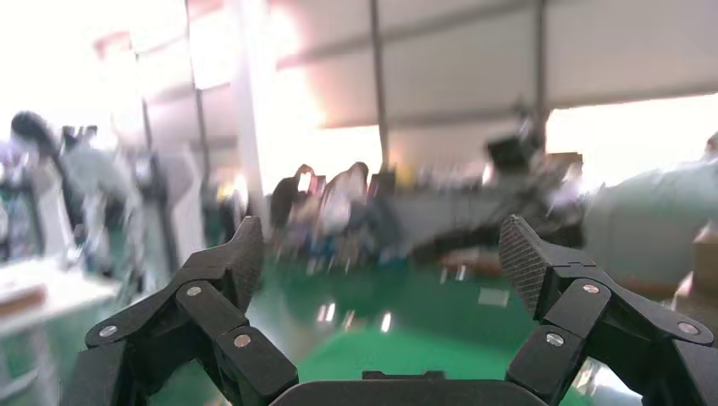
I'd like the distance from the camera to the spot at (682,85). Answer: roughly 2.16 m
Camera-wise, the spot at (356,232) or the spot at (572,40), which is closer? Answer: the spot at (572,40)
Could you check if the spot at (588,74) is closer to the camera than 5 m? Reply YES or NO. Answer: YES
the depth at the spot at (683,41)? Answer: roughly 2.13 m
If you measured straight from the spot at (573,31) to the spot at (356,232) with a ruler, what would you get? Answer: roughly 2.24 m
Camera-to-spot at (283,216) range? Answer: roughly 3.67 m
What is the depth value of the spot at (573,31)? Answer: roughly 2.39 m
